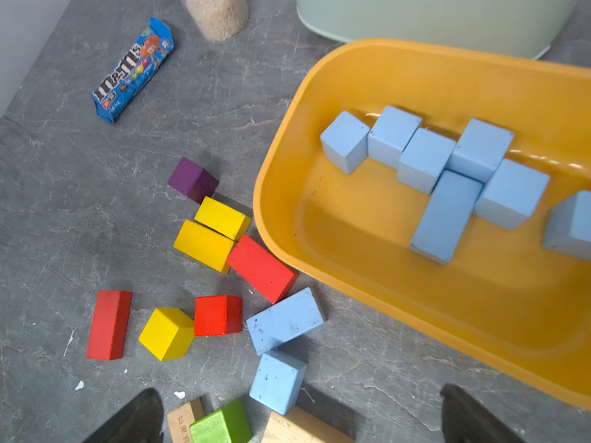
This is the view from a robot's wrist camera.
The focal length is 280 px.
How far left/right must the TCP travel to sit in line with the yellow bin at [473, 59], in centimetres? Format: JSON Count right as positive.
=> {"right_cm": 10.8}
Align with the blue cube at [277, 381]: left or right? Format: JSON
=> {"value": "left"}
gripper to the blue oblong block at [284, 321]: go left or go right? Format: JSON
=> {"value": "left"}
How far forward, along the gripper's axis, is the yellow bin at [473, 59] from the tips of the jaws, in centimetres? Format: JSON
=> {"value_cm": 14.5}
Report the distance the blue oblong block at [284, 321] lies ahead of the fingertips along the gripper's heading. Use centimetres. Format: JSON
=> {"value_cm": 11.1}
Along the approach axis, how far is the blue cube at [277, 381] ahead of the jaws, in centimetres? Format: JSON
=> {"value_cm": 7.5}
